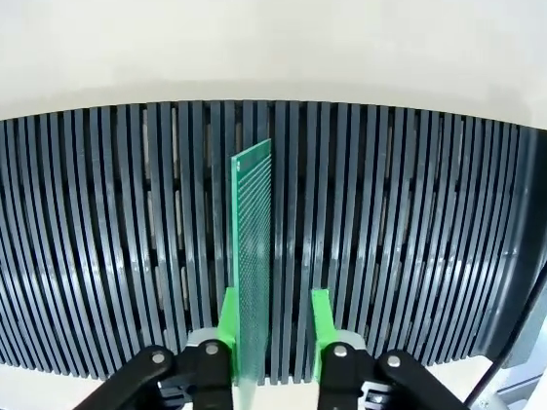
Along the camera's viewing axis, point column 269, row 298 is 197 millimetres out.
From the viewpoint of this photo, the long black ribbed slotted rack at column 398, row 242 is 192 millimetres away.
Out of point column 387, row 328 and point column 415, row 131, closest to the camera is point column 415, row 131.
The distance between the lens and point column 116, row 154 is 168 millimetres.
The camera's distance to point column 359, row 27 comes out to 179 millimetres.
Point column 159, row 195 lies at roughly 172 millimetres from the camera.
